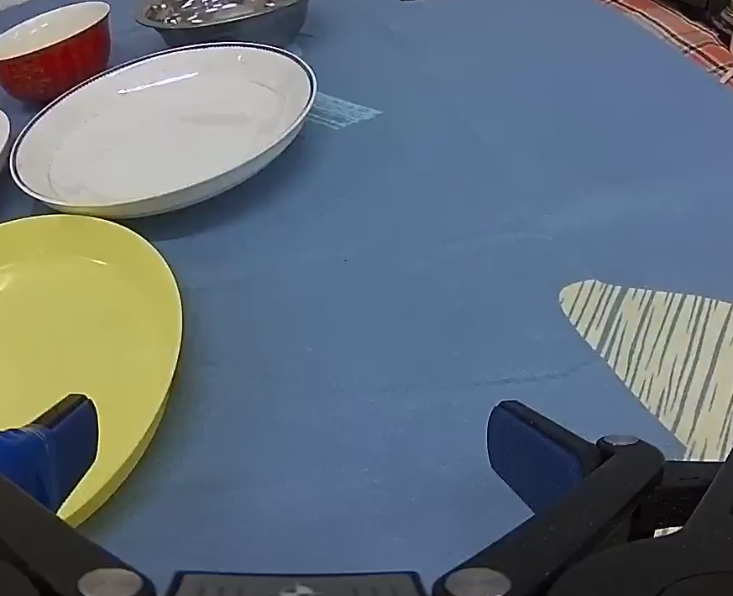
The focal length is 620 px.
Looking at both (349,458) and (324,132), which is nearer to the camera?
(349,458)

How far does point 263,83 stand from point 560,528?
1.126 feet

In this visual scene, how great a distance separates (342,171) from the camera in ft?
1.034

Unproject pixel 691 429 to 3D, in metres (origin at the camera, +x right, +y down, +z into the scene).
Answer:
(0.113, 0.047, 0.193)

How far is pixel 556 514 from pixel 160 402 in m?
0.150

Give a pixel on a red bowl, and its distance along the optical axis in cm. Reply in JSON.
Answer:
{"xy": [49, 51], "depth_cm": 36.9}

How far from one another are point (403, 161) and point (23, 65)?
0.278 metres

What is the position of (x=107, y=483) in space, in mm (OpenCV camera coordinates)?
(-78, 58, 175)

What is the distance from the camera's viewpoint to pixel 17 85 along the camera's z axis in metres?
0.386

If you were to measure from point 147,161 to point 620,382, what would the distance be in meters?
0.270

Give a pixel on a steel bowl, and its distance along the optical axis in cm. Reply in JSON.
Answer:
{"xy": [229, 1], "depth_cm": 45.5}

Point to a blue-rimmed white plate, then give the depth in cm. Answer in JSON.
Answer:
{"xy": [166, 131], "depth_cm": 35.8}

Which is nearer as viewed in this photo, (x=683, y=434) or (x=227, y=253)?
(x=683, y=434)

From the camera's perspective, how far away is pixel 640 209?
0.276 meters

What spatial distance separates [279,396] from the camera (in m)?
0.219

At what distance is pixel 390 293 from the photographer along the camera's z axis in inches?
9.90

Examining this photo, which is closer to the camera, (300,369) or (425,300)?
(300,369)

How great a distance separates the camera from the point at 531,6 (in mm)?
472

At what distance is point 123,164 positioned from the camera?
33.2cm

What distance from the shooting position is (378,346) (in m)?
0.233
